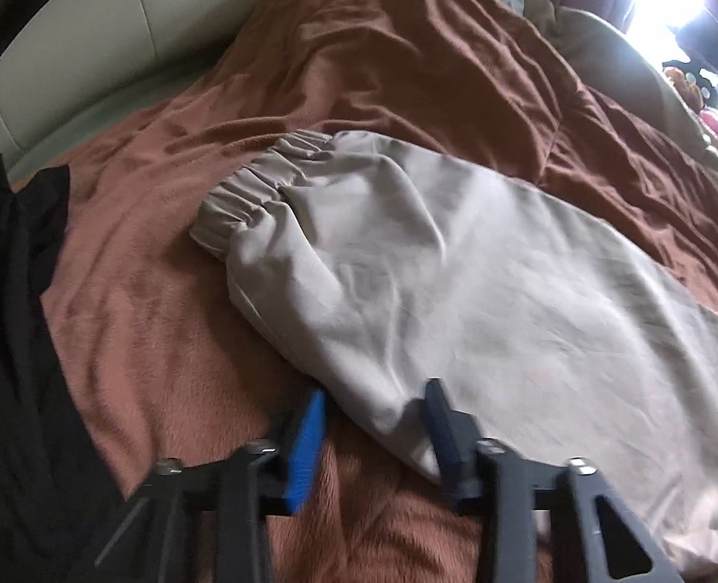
What's the range from the camera to point [273, 203]? 15.0 cm.
What's the range from the camera to point [356, 104]? 23.6 cm.
What's the range from the camera to point [474, 242]? 16.1 cm.
What's the range from the camera to point [345, 338]? 11.3 cm.
What's the range from the camera to point [588, 344]? 14.2 cm.
What's the range from the camera to point [261, 490]? 6.2 cm.
